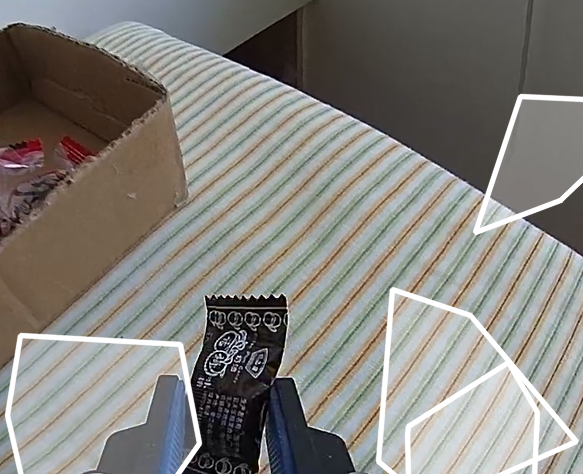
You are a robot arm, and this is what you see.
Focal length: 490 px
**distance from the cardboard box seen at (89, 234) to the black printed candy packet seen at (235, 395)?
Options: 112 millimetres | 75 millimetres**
112 millimetres

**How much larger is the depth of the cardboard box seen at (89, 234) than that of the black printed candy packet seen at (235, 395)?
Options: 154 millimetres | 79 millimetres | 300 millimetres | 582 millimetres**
79 millimetres

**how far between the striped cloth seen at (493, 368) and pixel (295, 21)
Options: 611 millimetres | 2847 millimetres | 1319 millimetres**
611 millimetres

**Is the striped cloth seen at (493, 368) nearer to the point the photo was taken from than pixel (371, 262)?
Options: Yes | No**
Yes

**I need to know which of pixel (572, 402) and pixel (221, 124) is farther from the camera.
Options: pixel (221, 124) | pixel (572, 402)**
pixel (221, 124)

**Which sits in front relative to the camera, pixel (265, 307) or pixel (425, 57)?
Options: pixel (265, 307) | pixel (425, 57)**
pixel (265, 307)

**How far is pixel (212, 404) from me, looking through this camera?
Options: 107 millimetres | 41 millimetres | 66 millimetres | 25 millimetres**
107 millimetres

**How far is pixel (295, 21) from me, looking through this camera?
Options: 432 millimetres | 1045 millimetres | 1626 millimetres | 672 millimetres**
672 millimetres

